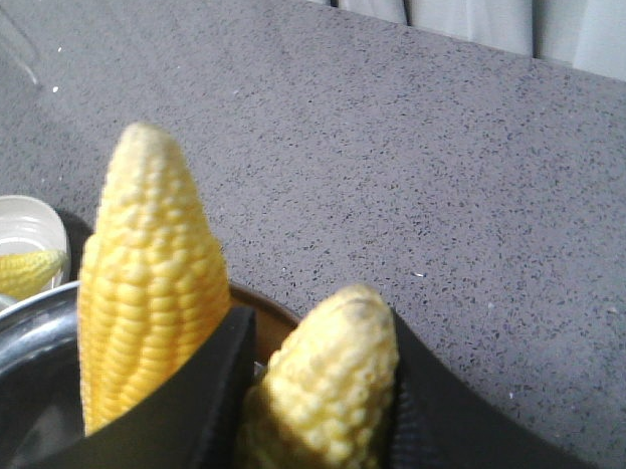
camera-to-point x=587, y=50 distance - 354 mm
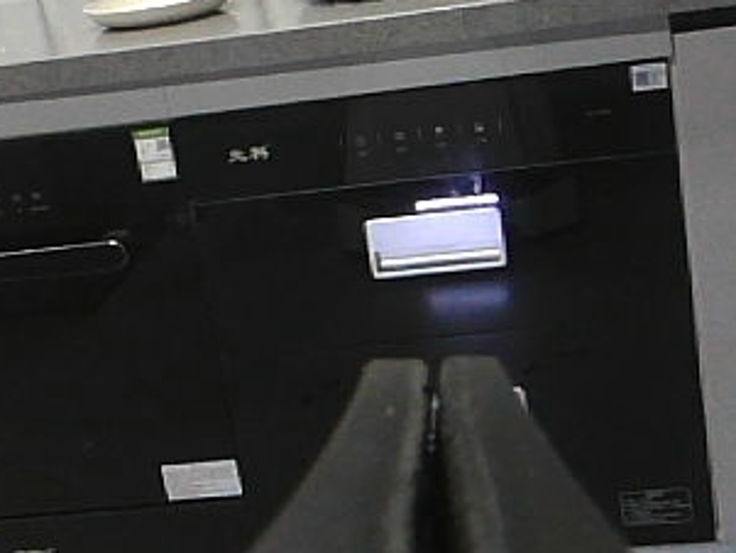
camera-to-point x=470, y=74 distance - 1370 mm
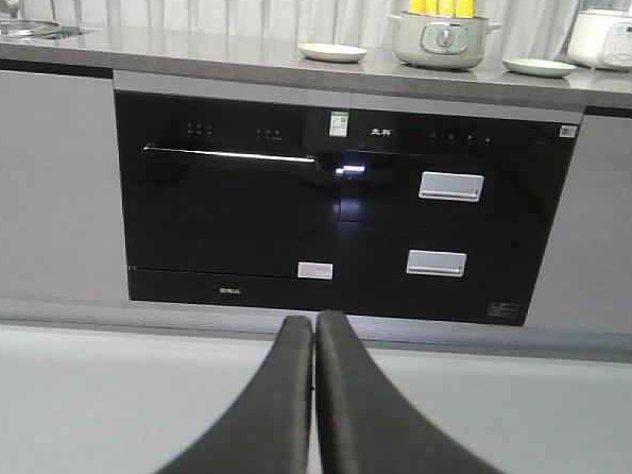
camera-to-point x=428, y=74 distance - 1320 mm
